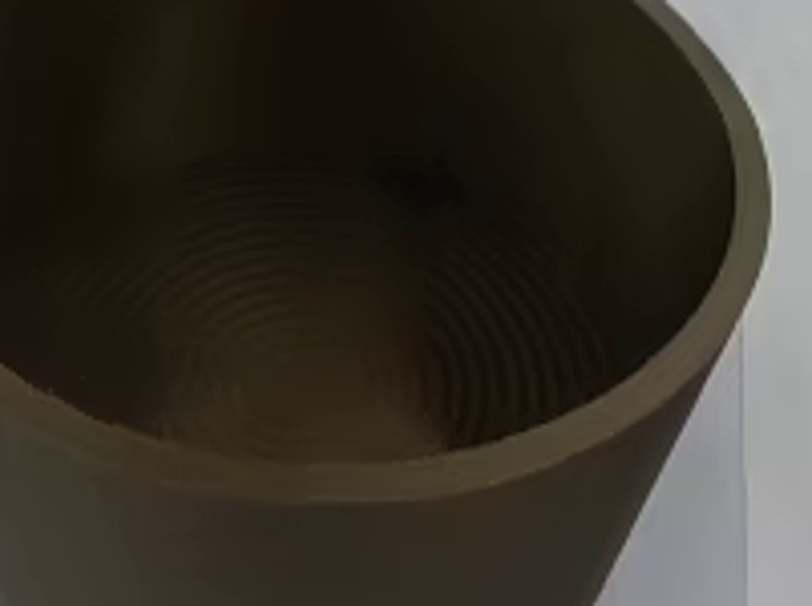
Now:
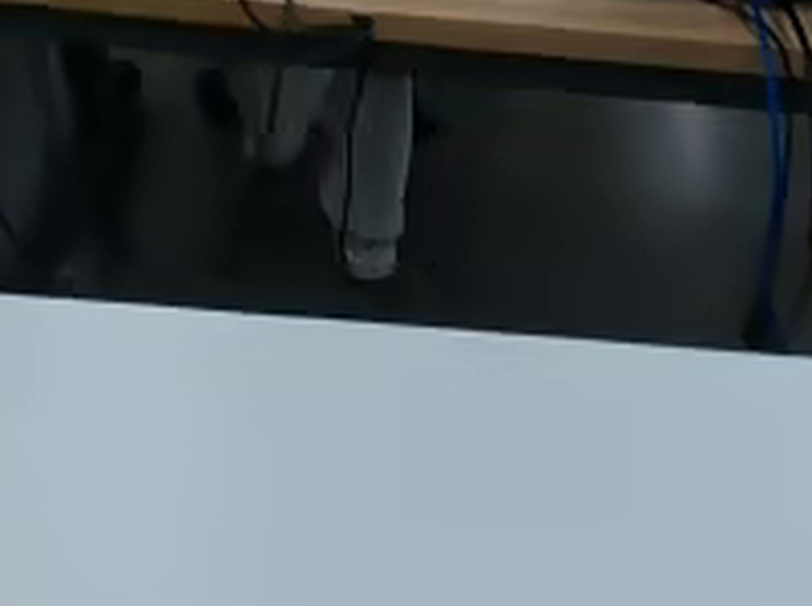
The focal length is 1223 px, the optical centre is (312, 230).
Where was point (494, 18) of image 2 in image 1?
out of view
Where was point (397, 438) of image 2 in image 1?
out of view
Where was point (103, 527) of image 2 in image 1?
out of view
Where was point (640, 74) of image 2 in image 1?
out of view
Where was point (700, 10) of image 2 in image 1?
out of view
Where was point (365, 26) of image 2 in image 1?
out of view
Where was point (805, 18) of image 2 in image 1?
out of view
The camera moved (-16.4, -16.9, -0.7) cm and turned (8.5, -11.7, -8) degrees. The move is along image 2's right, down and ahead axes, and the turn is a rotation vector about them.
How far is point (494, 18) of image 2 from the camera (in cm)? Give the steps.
Match in image 1: out of view, so can't triangulate
Estimated depth ~ 115.4 cm
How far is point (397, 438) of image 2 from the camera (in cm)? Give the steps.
Match in image 1: out of view, so can't triangulate
Estimated depth ~ 64.5 cm
